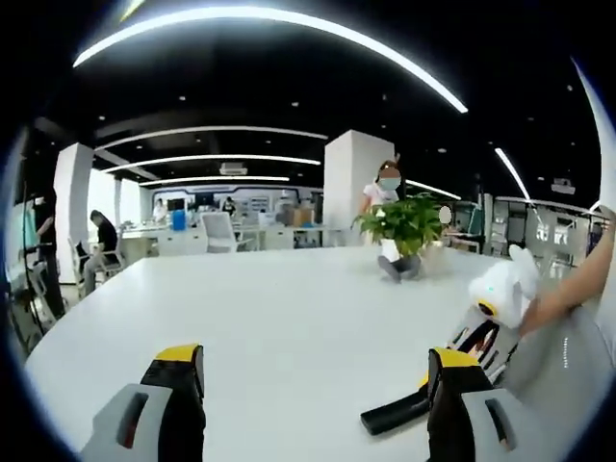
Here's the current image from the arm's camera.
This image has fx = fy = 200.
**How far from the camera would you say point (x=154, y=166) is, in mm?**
It's roughly 3374 mm from the lens.

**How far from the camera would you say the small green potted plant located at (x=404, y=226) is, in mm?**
It's roughly 710 mm from the lens.

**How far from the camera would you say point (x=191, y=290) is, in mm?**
It's roughly 524 mm from the lens.

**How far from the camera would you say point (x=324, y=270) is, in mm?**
It's roughly 793 mm from the lens.

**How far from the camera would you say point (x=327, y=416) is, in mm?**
It's roughly 178 mm from the lens.

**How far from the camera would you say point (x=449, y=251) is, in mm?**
It's roughly 1235 mm from the lens.

